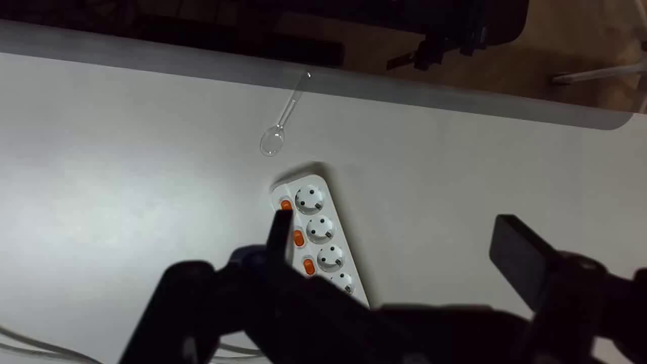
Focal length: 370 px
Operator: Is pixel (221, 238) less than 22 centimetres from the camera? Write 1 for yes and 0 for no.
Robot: 0
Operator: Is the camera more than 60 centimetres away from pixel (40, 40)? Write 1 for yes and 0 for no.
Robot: 0
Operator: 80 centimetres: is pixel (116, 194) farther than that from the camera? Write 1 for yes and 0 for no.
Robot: 0
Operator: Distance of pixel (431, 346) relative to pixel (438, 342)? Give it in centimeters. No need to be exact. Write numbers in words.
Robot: One centimetre.
